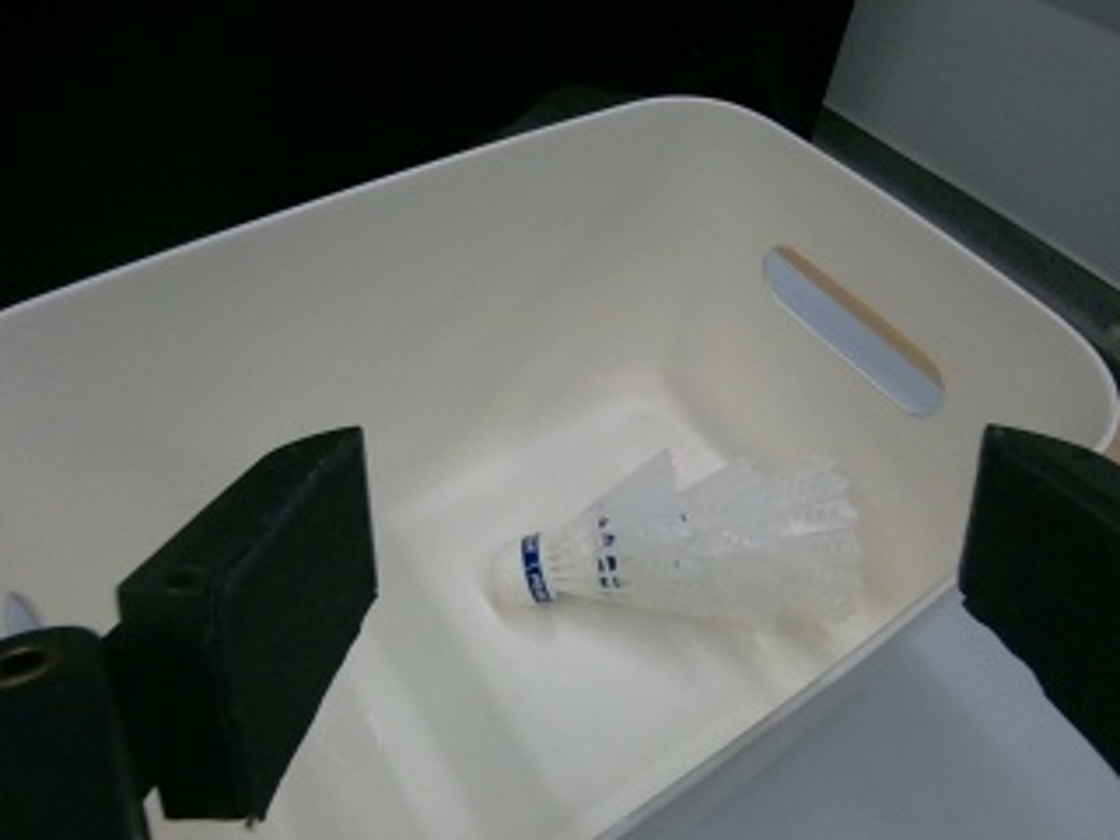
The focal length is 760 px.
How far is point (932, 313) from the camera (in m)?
0.229
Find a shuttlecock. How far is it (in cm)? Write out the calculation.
Position in the image: (684, 540)
Opposite edges: (563, 530), (860, 543)
Apparent size = √((860 − 563)² + (543 − 530)²) = 297 px
Real size ≈ 10.5 cm
Depth = focal length × real size ÷ apparent size = 760 × 10.5 ÷ 297 = 26.9 cm
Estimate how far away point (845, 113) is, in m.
1.522
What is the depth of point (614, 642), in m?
0.287
